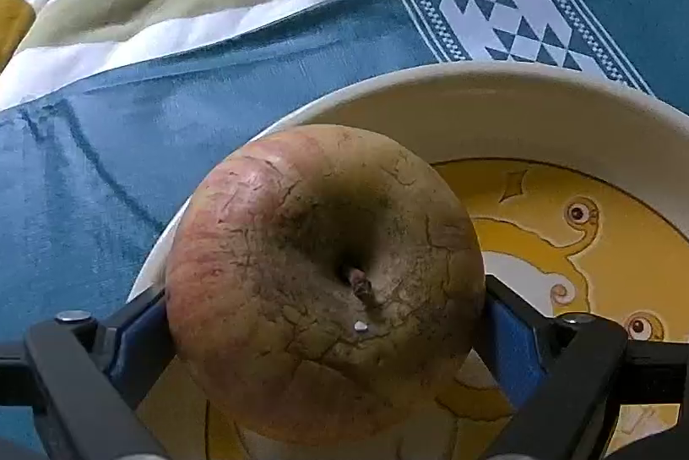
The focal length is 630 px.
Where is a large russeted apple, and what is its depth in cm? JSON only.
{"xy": [326, 264], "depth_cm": 12.1}
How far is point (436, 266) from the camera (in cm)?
12.2
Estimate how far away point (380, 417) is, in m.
0.115
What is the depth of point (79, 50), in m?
0.555
